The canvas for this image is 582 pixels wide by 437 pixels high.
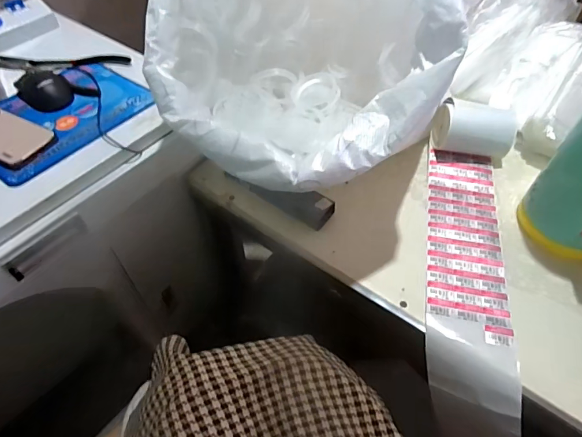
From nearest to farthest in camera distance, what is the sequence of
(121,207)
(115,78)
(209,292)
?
(121,207), (115,78), (209,292)

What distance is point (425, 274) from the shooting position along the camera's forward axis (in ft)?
1.911

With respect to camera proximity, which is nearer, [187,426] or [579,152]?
[187,426]

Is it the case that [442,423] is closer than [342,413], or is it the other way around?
[342,413]

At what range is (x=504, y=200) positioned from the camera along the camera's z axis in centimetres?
66.4

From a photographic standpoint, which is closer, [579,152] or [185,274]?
[579,152]

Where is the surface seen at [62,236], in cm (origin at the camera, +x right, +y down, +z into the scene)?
(-31.7, 2.4, 57.1)

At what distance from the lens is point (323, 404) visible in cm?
48.1

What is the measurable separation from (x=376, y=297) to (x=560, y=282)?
25.9cm

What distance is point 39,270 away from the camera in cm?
57.8

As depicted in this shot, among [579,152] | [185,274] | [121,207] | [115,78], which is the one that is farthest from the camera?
[185,274]

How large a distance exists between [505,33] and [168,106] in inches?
28.62

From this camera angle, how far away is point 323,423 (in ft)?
1.533

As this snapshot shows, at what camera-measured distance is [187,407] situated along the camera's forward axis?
45.7 centimetres

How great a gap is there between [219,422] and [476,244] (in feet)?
1.411

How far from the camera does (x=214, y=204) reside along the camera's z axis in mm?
730

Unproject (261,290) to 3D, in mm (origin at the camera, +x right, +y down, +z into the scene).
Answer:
(-81, 197, 1124)

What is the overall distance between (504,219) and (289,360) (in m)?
0.401

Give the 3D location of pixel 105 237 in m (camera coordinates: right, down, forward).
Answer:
(-0.289, 0.029, 0.644)

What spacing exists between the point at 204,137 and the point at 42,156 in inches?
11.00

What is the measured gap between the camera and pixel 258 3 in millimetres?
547

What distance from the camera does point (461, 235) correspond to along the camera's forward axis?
622mm

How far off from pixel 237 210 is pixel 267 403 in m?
0.310
